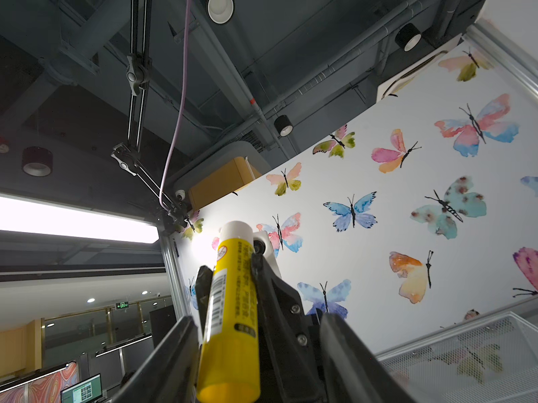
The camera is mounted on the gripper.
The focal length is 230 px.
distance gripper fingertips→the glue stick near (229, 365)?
The glue stick near (229, 365) is 16mm away.
